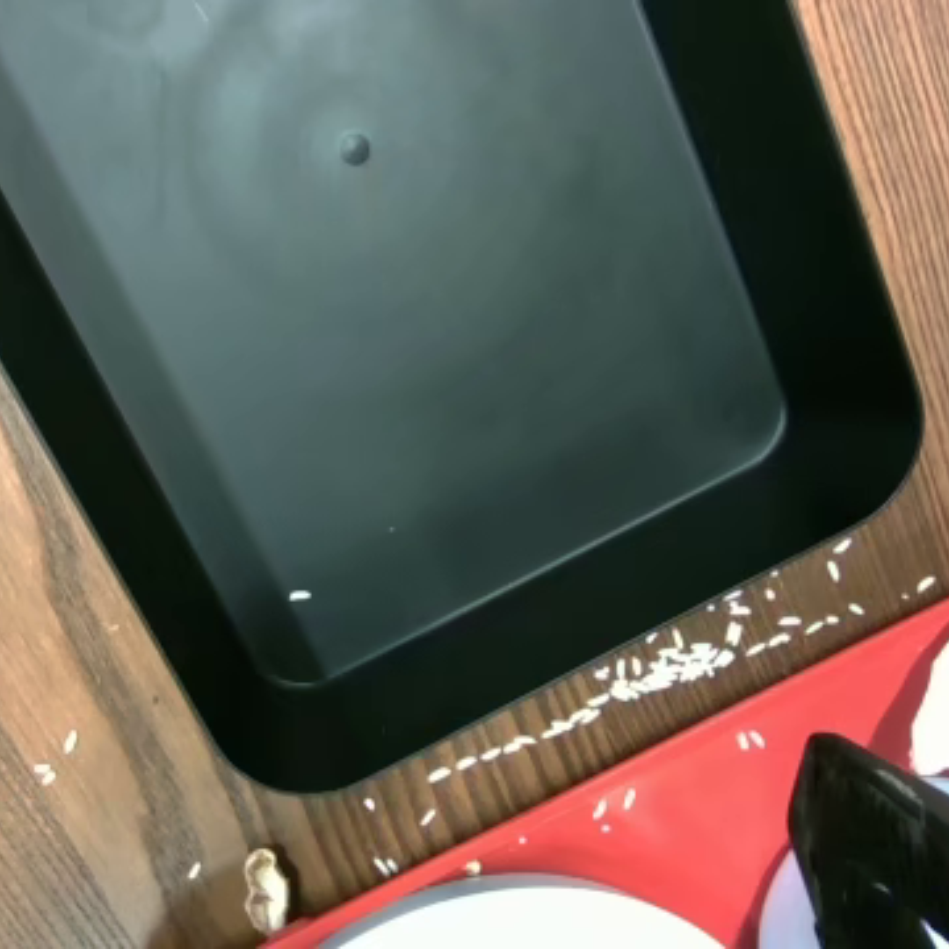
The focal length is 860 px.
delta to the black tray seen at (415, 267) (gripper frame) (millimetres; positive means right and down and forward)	(+9, -23, +152)
